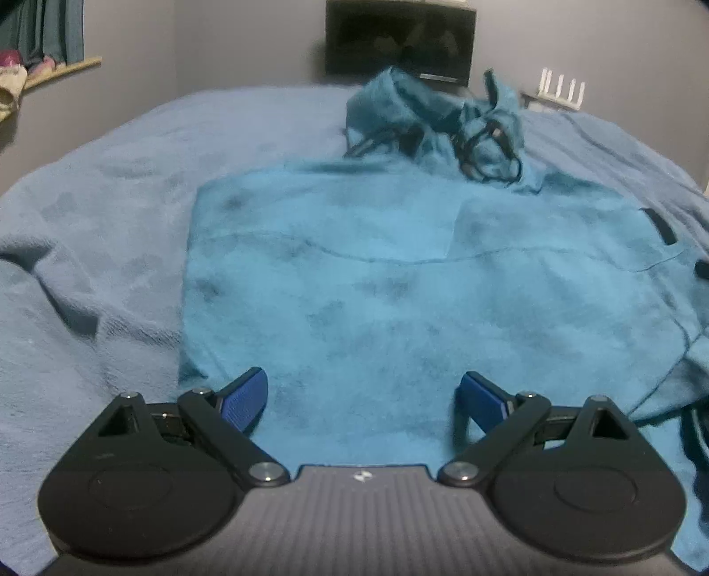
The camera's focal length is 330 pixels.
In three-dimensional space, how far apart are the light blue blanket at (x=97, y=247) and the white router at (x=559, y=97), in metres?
Around 2.420 metres.
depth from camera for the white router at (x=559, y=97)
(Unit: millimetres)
I'd say 1591 millimetres.
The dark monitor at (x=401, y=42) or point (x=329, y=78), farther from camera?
Point (x=329, y=78), by depth.
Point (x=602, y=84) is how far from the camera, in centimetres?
The depth is 141.5 centimetres.
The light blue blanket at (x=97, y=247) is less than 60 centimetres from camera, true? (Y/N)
Y.
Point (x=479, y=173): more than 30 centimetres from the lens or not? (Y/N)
Y.
